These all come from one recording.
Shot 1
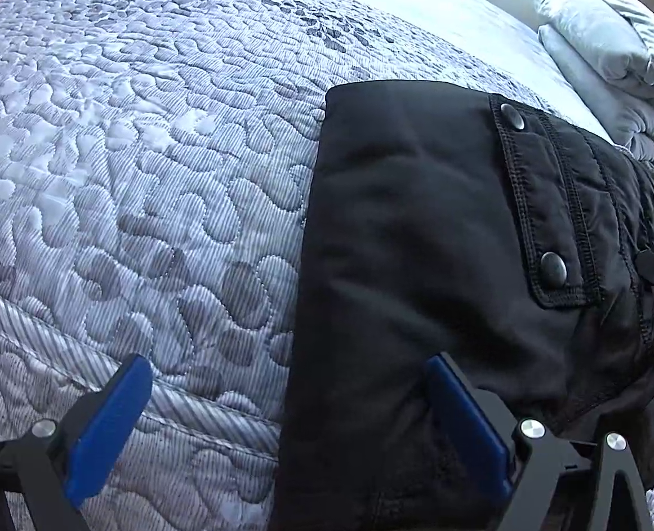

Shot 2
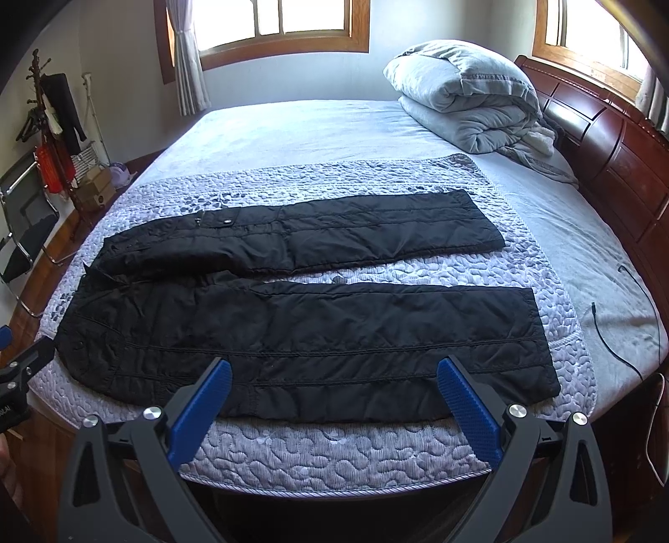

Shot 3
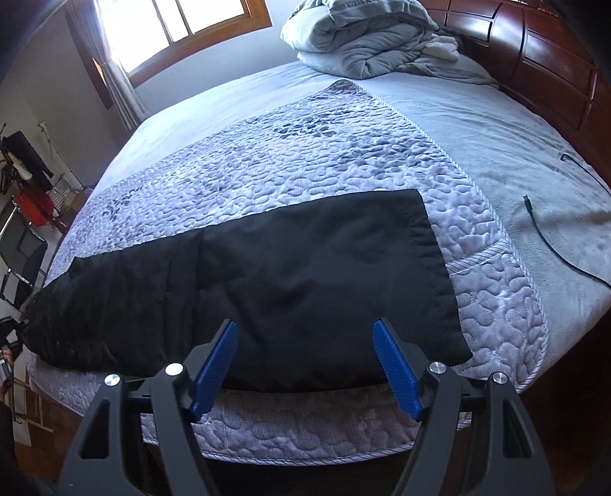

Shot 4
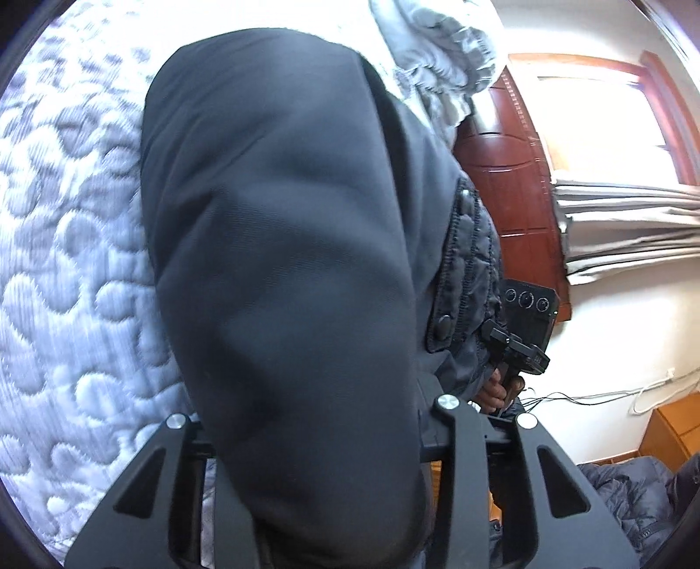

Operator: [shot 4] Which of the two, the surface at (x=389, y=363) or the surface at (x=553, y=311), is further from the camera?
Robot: the surface at (x=553, y=311)
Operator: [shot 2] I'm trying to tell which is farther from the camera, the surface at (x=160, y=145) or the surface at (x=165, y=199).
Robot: the surface at (x=160, y=145)
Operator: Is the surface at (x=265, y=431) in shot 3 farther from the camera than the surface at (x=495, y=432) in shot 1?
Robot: yes
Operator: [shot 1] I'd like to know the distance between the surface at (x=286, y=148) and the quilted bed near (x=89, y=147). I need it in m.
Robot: roughly 0.122 m
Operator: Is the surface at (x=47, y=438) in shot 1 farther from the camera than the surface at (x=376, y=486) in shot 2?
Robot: no
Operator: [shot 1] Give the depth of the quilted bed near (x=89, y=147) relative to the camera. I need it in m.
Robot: roughly 0.158 m
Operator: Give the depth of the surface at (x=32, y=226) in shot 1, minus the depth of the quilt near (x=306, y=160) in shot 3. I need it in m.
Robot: -0.264 m
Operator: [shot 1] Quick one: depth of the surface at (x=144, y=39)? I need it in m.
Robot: roughly 0.224 m
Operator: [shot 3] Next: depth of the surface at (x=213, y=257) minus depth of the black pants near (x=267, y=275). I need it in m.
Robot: roughly 0.038 m
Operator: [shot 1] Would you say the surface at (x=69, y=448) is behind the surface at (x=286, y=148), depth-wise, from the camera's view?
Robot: no
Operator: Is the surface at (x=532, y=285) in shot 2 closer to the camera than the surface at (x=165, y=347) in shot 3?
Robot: no
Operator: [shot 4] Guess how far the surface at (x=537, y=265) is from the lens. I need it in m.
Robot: roughly 1.094 m
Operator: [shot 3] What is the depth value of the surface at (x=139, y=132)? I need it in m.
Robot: roughly 1.058 m
